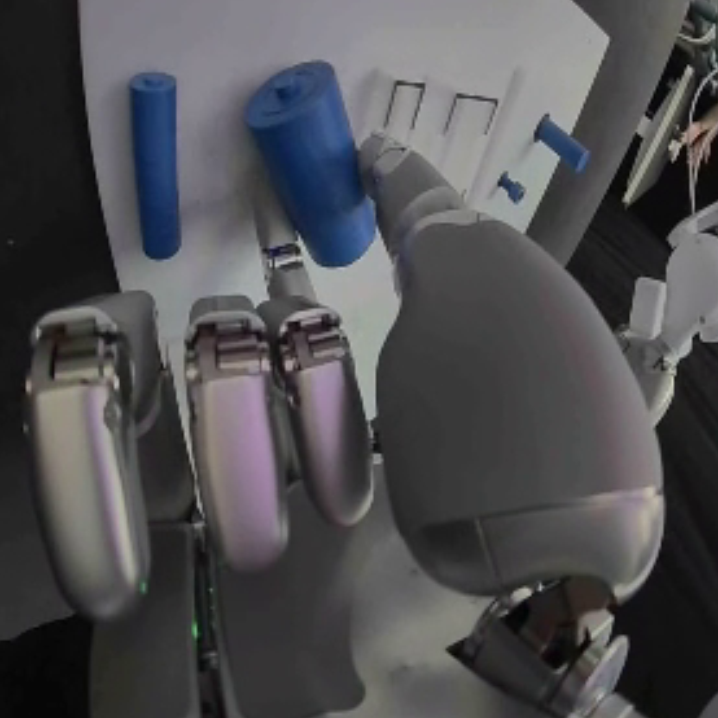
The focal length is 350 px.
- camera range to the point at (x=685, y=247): 9.5 in
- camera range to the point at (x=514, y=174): 9.8 in
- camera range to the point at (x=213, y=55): 3.5 in
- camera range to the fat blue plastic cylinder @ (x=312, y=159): 4.2 in
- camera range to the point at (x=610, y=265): 62.7 in
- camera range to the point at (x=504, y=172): 9.3 in
